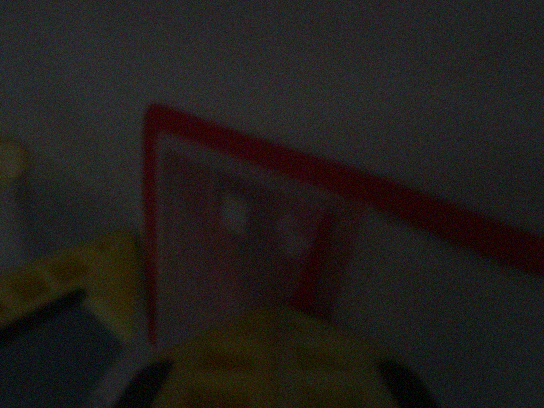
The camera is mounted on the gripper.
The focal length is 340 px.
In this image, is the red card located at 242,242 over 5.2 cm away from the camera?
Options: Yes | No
Yes
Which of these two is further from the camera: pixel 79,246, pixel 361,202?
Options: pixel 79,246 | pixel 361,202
pixel 79,246
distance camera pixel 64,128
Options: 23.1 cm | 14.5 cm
14.5 cm
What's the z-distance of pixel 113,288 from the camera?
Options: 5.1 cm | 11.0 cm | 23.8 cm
11.0 cm
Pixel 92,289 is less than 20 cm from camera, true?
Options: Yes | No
Yes
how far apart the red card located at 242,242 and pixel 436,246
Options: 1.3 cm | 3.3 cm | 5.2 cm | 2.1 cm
5.2 cm
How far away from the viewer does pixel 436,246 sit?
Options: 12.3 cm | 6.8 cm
6.8 cm
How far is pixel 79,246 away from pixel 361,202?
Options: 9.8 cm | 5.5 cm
9.8 cm
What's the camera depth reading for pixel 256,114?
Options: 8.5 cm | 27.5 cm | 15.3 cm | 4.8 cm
8.5 cm
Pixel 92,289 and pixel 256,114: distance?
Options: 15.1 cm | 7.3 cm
7.3 cm
